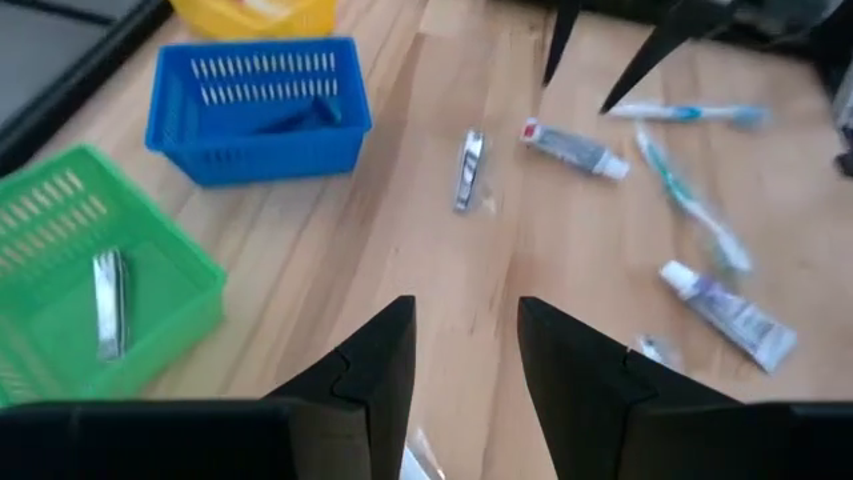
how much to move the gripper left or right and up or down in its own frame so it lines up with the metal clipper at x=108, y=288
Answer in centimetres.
Left by 21.7 cm; down by 6.5 cm
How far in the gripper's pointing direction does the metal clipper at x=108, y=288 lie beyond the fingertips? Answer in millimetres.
About 150 mm
